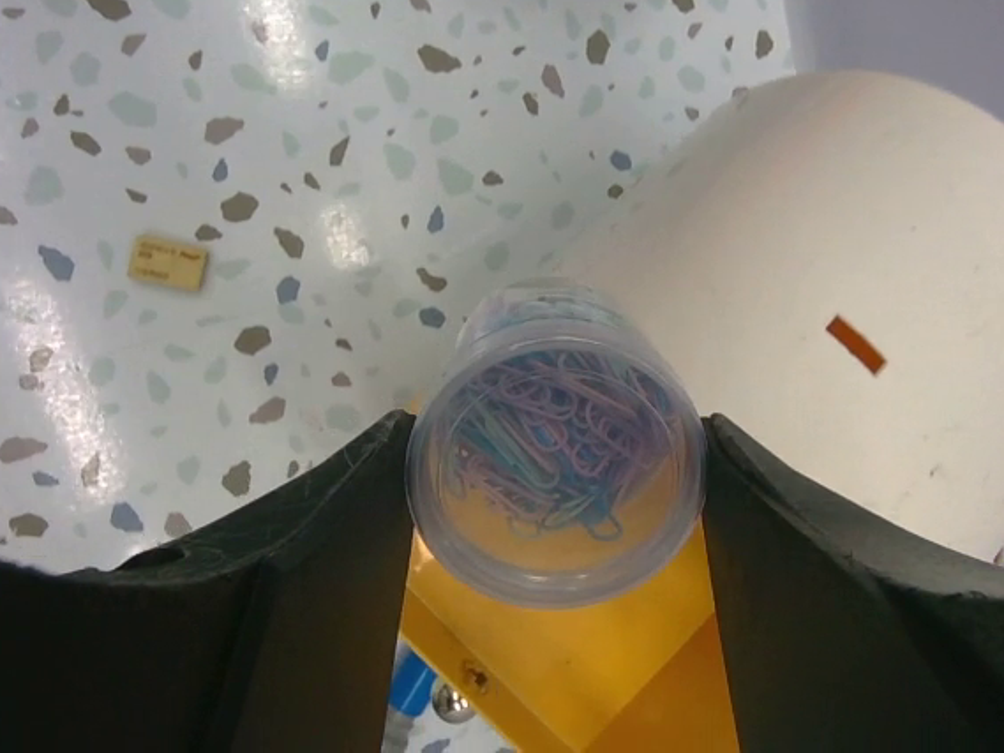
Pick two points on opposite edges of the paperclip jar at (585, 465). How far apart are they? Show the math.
Real span ≈ 5.5 cm
Endpoints: (438, 391), (695, 520)
Apparent span = √((695 - 438)² + (520 - 391)²) = 288 px
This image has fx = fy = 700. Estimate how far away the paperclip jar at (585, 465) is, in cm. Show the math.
Depth = focal length × real span / apparent span = 700 × 5.5 / 288 = 13.4 cm
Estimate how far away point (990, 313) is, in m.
0.23
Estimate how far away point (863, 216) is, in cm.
23.9
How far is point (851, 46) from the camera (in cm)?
47.8
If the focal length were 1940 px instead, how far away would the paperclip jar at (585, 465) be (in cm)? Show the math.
Depth = focal length × real span / apparent span = 1940 × 5.5 / 288 = 37.0 cm
